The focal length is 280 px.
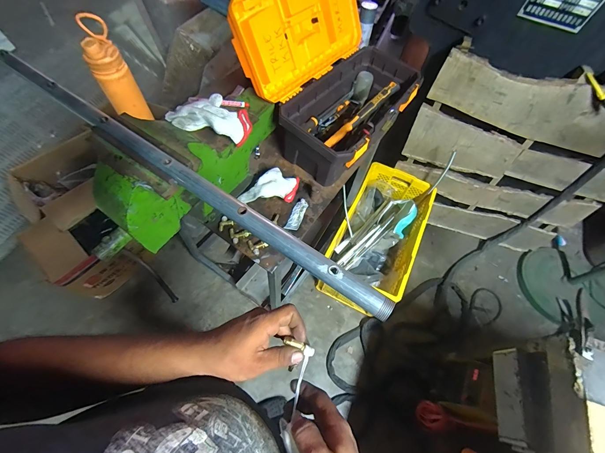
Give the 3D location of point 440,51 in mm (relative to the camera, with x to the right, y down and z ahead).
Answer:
(536, -680, 1071)

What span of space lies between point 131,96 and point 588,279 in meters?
2.022

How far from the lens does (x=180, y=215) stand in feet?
1.928

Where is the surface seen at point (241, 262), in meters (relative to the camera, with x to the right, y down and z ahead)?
(-0.302, 0.178, 1.363)

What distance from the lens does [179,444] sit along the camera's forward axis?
23.2cm

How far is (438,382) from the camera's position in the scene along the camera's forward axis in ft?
3.703

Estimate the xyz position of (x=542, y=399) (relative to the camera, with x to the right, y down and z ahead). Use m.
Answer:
(0.565, 0.409, 0.649)

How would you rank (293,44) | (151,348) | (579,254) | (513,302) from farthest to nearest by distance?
(579,254) > (513,302) > (293,44) > (151,348)

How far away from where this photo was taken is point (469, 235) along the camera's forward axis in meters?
1.560

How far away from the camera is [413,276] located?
4.810ft

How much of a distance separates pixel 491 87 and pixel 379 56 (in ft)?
1.691

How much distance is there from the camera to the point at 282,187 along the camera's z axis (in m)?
0.684

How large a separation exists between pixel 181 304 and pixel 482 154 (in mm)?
1546

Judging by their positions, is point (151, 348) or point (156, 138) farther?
point (156, 138)

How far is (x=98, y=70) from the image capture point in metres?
0.566

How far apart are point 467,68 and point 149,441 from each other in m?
1.305

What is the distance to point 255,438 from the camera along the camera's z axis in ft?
0.967

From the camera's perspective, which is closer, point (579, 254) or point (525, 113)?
point (525, 113)

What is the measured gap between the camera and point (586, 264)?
1.606 meters

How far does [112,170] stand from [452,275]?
154.9cm

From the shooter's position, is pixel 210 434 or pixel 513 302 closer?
pixel 210 434

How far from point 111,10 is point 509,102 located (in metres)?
2.016

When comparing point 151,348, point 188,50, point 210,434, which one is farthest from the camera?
point 188,50
